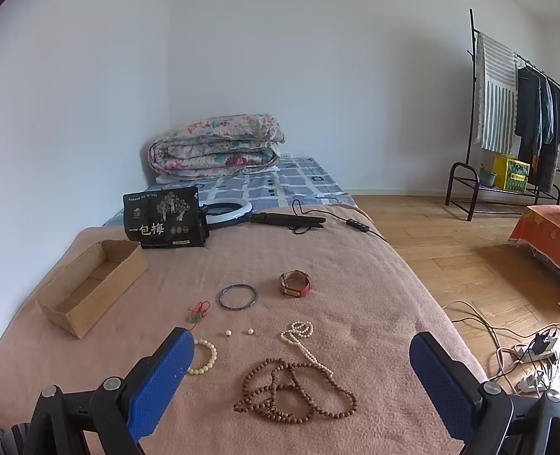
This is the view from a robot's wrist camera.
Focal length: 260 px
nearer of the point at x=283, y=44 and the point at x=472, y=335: The point at x=472, y=335.
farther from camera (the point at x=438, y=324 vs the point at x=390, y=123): The point at x=390, y=123.
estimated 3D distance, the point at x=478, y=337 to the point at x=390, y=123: 1.62 m.
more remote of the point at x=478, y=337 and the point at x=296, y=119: The point at x=296, y=119.
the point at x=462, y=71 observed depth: 1.51 m.
